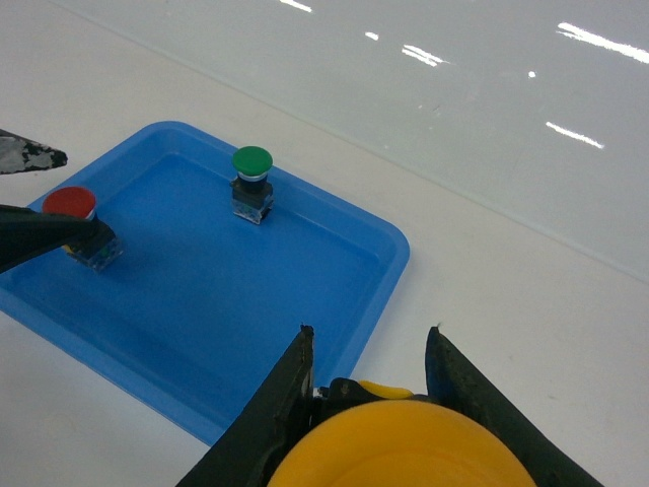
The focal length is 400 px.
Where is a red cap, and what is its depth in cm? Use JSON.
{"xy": [75, 200], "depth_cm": 32.3}
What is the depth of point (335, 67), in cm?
53.2
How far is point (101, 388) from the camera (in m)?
0.312
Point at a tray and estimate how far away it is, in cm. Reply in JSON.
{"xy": [188, 320], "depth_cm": 35.6}
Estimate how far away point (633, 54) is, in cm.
41.3
